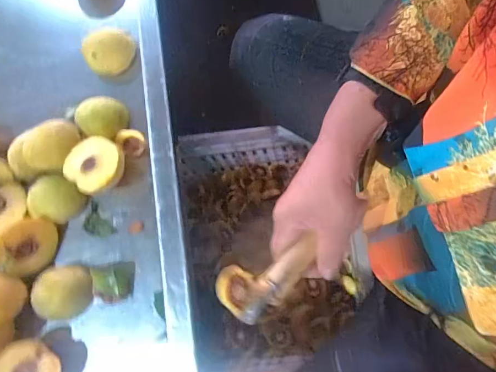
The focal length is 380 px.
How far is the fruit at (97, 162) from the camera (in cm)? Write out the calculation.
Edge pixels: (62, 166), (124, 166)
Physical span ~ 6.9 cm
Span in pixels = 124 - 62 = 62 px
Depth = focal length * physical span / span in pixels = 380 * 6.9 / 62 = 42.3 cm
